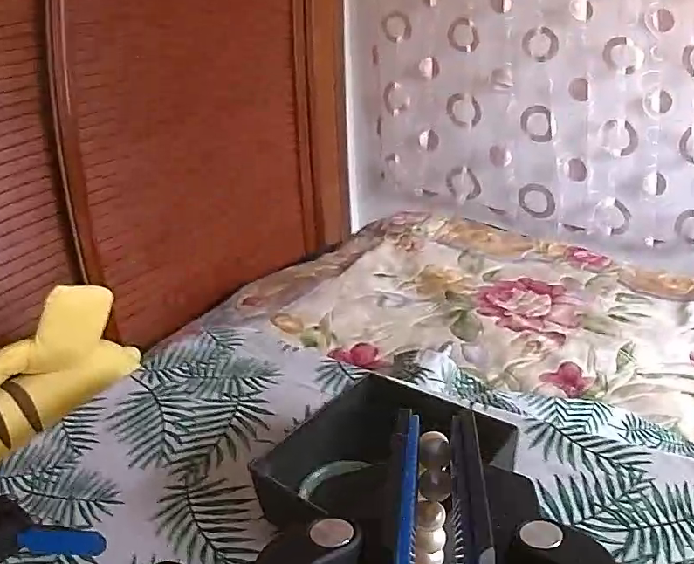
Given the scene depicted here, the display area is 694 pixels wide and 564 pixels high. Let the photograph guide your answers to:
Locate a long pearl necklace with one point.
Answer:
(428, 553)

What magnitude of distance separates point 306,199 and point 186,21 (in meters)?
0.637

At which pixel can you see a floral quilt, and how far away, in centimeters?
[569,318], 110.9 centimeters

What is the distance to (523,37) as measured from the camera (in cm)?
185.3

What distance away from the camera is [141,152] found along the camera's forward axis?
1.036 meters

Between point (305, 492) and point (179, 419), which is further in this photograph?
point (179, 419)

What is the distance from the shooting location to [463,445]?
0.340ft

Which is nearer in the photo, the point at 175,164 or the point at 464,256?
the point at 175,164

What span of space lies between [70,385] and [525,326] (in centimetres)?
86.8

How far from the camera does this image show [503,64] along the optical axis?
1944 mm

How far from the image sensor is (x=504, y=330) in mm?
1067

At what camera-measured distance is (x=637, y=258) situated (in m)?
1.913

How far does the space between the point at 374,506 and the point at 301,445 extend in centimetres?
28.2

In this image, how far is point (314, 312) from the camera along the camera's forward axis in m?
1.122

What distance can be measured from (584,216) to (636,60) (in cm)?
66.4

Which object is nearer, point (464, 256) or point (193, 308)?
point (193, 308)

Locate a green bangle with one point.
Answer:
(326, 473)

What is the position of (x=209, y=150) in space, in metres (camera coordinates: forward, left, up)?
(1.194, 0.323, 0.300)

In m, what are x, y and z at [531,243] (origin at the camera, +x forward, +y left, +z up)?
(1.466, -0.522, 0.113)

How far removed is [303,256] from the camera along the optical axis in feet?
5.095

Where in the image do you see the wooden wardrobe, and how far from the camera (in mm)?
(0, 99), 771 mm
